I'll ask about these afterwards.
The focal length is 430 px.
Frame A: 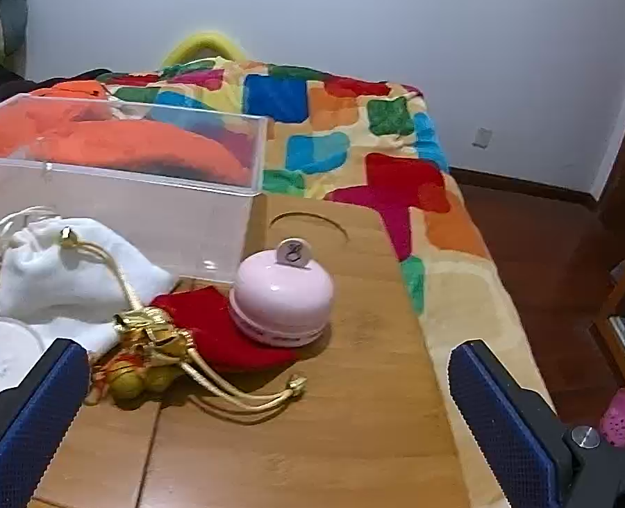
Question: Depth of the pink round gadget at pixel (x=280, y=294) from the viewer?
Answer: 23.4 cm.

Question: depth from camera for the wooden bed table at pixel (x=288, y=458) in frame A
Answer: 19.1 cm.

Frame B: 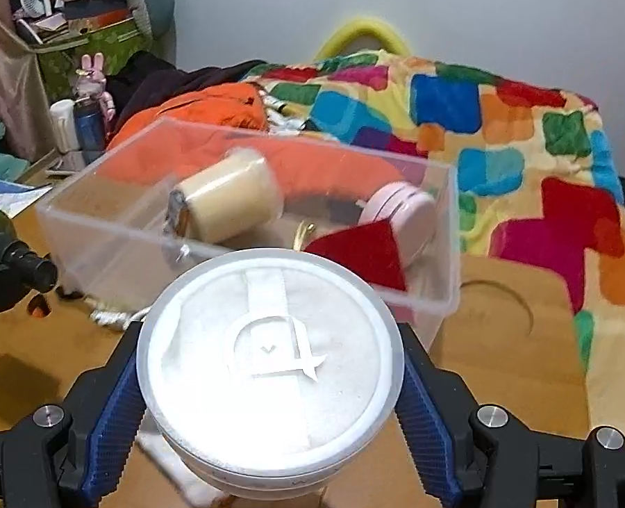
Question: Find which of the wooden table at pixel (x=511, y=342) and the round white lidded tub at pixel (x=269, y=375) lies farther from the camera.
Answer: The wooden table.

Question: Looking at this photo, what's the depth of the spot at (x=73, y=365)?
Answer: 23.1 cm.

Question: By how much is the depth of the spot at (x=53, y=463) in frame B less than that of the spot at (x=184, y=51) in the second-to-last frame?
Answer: 152.1 cm.

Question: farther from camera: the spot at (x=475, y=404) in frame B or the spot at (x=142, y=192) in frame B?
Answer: The spot at (x=142, y=192) in frame B.

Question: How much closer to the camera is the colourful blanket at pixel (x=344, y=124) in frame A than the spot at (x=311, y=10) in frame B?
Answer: 71.6 cm.

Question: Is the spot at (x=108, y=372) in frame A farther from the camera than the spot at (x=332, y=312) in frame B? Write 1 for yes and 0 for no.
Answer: 1

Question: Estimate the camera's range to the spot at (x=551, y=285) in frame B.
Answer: 32.6 cm.

